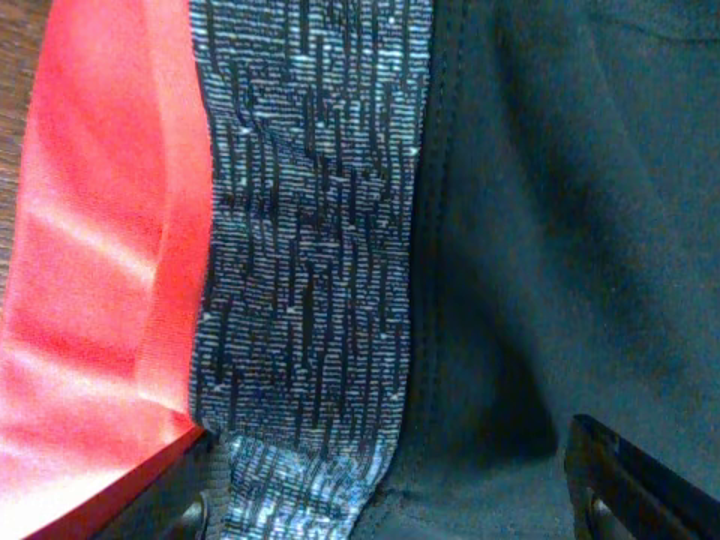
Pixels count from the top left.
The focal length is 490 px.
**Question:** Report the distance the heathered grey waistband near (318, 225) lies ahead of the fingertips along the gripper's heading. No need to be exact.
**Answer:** About 2 cm

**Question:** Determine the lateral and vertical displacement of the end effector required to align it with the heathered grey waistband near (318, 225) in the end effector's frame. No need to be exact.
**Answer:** Left 2 cm / up 4 cm

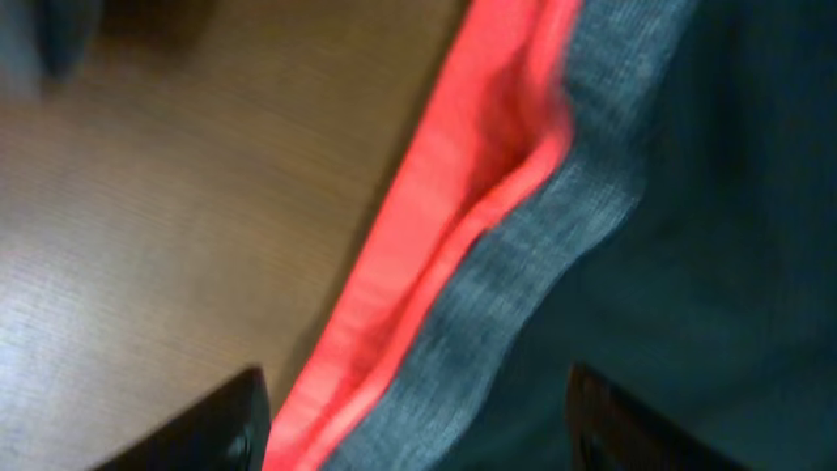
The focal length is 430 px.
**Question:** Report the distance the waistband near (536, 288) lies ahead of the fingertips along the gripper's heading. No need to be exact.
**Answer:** About 7 cm

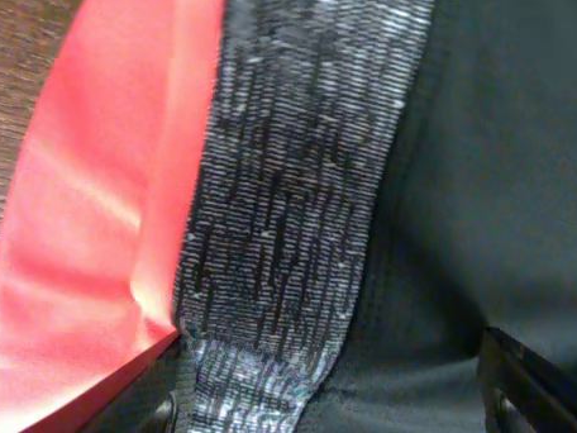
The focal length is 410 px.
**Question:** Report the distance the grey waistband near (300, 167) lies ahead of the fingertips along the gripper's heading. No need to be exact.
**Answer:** About 2 cm

